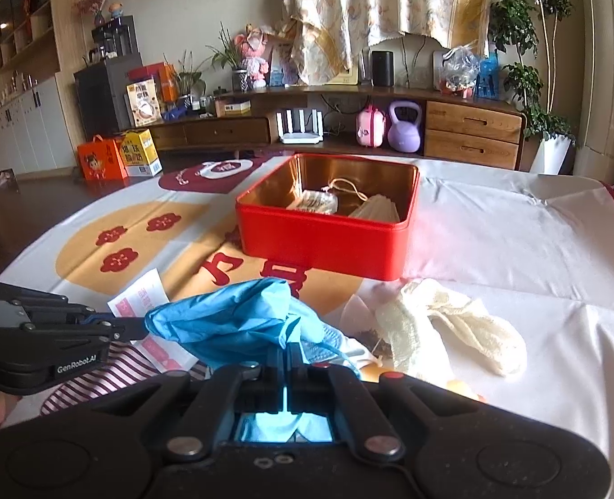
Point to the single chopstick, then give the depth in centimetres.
Not in this picture.
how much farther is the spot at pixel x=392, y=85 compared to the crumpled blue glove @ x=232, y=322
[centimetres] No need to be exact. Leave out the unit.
157
